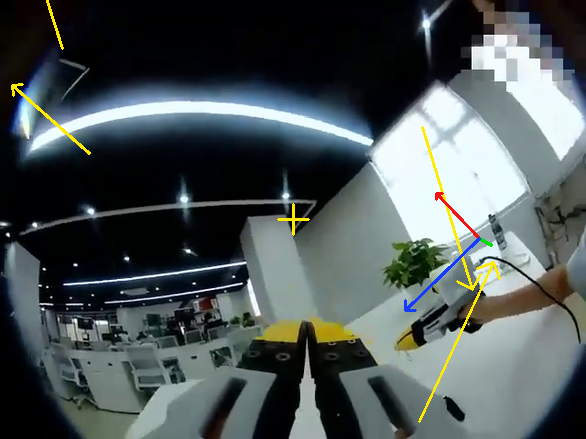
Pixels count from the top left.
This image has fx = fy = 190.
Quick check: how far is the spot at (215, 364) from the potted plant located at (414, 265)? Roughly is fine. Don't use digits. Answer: two hundred seventeen centimetres
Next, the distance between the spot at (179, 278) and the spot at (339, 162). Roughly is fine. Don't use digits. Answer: four hundred ninety-one centimetres
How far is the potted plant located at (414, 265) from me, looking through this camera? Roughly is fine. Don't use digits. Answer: seventy-nine centimetres
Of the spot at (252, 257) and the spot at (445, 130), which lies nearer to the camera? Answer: the spot at (445, 130)
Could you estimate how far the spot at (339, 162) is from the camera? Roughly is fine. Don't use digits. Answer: two hundred eighty-one centimetres
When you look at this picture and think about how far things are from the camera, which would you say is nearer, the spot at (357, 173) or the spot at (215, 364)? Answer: the spot at (215, 364)
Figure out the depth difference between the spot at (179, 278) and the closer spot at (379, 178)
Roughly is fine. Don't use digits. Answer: one hundred ninety-one centimetres
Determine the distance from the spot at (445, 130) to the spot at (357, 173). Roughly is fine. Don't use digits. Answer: one hundred fifty-five centimetres
